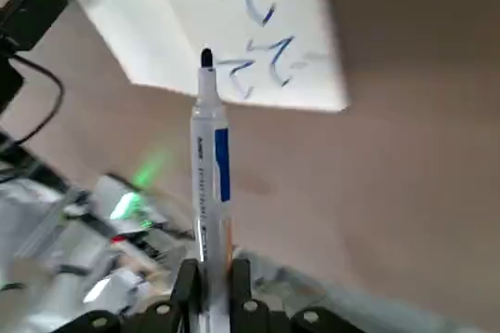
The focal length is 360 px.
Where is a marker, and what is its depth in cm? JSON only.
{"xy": [211, 183], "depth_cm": 13.0}
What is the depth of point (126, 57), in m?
0.43
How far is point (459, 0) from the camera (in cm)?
20.4
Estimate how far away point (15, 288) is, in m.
0.81
